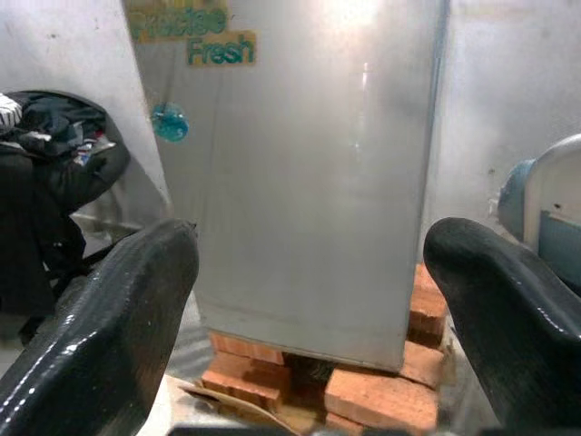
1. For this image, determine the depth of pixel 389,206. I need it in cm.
I'd estimate 53.3 cm.
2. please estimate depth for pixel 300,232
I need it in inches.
Somewhere near 23.8 in.
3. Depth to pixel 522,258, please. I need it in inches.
2.9 in or so.
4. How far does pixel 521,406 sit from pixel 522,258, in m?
Close to 0.027 m.
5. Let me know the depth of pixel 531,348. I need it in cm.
About 6.5 cm.
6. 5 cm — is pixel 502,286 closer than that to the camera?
no
